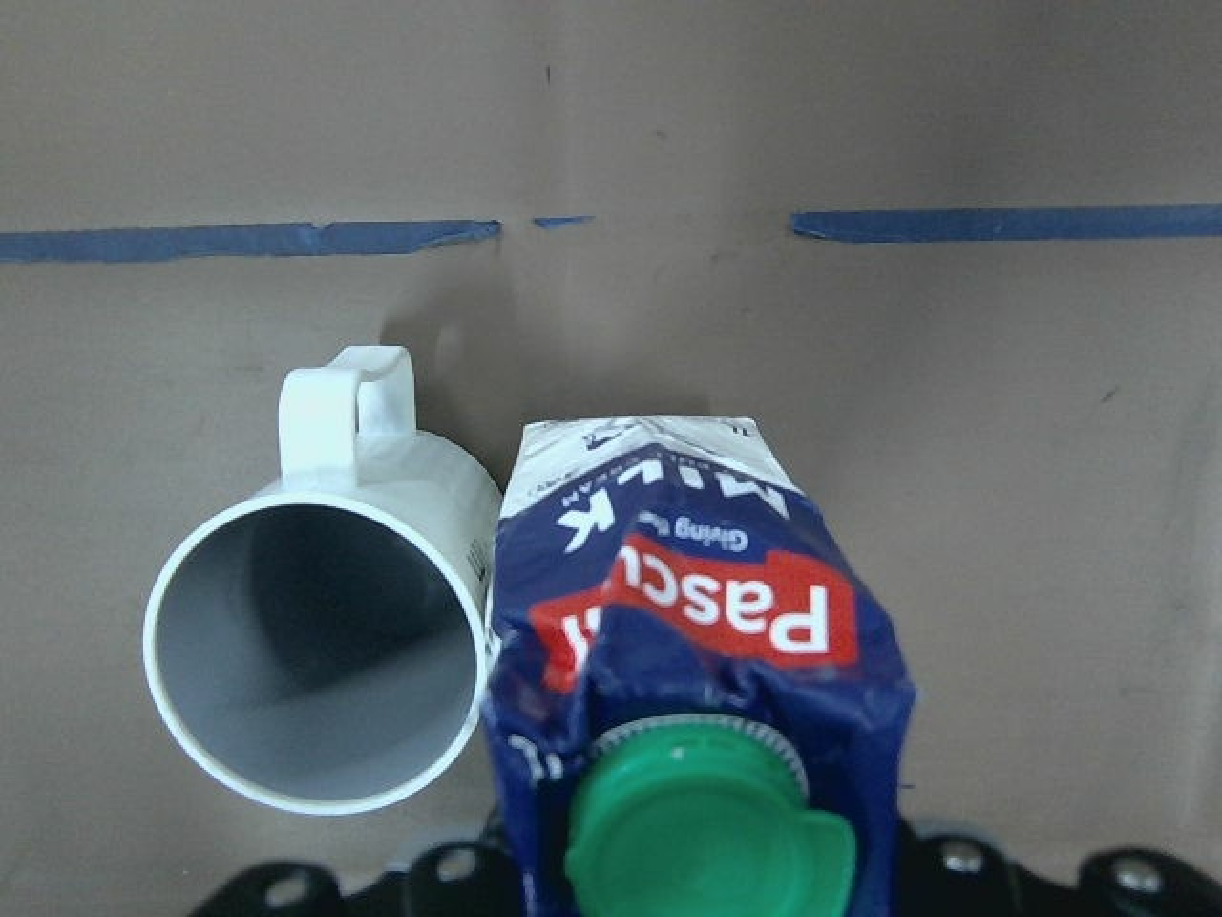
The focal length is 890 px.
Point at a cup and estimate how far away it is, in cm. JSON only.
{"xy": [316, 648], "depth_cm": 28.3}
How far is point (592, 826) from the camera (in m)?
0.11
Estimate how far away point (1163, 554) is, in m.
0.31
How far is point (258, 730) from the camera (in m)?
0.24
